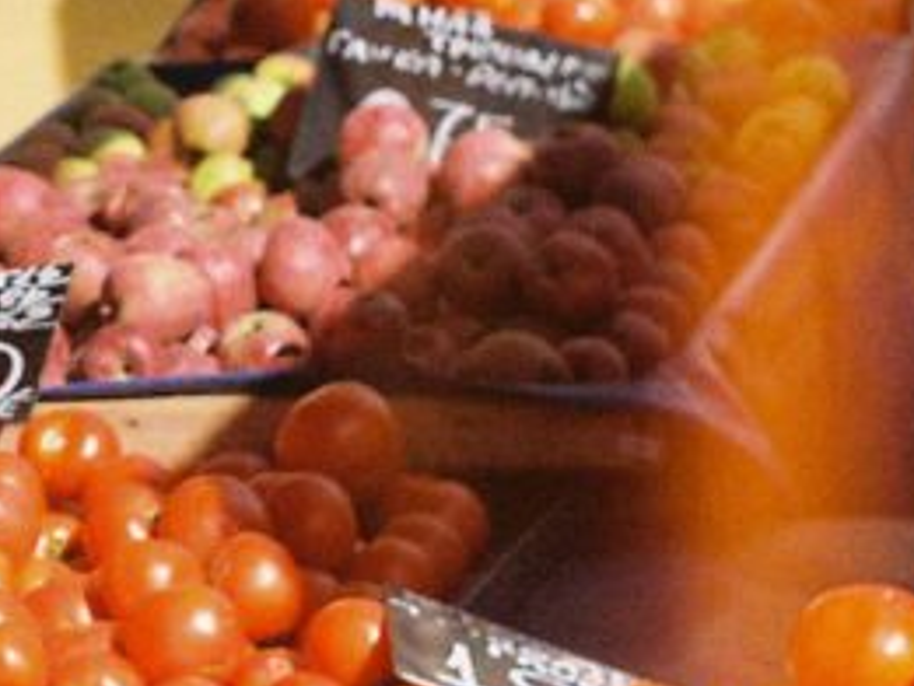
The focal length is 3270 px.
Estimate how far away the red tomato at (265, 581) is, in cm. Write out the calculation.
Opposite edges: (233, 535), (293, 631)
True span ≈ 12.5 cm
Apparent span = sqrt((293 - 233)^2 + (631 - 535)^2) = 113 px
Distance from the camera = focal length * true span / apparent span = 3270 * 12.5 / 113 = 361.7 cm
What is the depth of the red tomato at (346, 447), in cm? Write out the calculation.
Opposite edges: (271, 441), (406, 441)
True span ≈ 16.5 cm
Apparent span = 406 - 271 = 135 px
Distance from the camera = focal length * true span / apparent span = 3270 * 16.5 / 135 = 399.7 cm
